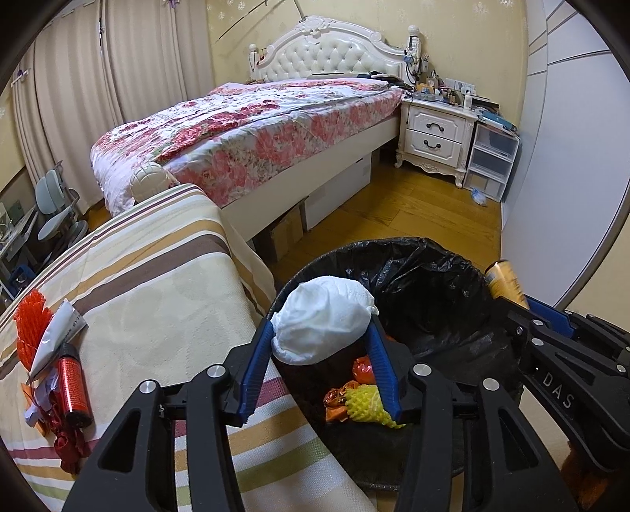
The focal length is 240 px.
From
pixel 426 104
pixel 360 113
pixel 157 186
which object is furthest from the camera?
pixel 426 104

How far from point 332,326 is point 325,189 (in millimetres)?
1092

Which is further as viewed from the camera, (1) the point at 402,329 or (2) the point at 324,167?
(2) the point at 324,167

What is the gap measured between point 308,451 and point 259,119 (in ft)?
2.60

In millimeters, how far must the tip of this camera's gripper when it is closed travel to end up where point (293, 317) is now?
33

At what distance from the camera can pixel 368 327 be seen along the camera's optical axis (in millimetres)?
104

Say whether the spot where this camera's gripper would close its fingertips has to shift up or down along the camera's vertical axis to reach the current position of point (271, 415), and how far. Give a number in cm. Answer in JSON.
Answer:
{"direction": "down", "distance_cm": 4.4}

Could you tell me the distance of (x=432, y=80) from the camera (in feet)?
4.15

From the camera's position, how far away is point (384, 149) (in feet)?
5.67

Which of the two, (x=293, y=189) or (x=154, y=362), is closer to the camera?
(x=154, y=362)

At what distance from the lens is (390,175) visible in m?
1.57

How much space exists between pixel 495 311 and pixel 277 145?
0.75m

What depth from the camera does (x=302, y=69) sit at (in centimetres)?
177.6

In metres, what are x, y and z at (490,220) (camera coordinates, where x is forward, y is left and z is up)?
(1.191, -1.057, 0.270)

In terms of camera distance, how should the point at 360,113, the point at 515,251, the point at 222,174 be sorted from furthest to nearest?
1. the point at 360,113
2. the point at 515,251
3. the point at 222,174

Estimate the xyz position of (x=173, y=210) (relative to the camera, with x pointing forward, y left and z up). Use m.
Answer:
(0.253, 0.177, 0.067)

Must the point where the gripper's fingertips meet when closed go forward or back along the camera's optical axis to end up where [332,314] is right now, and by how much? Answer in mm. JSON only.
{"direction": "back", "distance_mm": 31}

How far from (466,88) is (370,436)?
2.13m

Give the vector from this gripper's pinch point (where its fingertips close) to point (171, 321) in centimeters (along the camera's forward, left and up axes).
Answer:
(1.5, 10.4, -0.5)

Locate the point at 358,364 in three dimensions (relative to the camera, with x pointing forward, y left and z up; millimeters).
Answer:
(279, -50, -124)

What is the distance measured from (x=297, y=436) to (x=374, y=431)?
17.1 cm

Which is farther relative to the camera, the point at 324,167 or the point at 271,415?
the point at 324,167

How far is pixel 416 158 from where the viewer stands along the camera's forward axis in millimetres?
1516

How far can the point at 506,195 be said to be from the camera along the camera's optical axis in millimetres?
1283

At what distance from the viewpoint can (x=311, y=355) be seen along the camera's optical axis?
0.10 meters

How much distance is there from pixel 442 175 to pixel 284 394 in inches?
74.75

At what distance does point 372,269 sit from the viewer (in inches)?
11.34
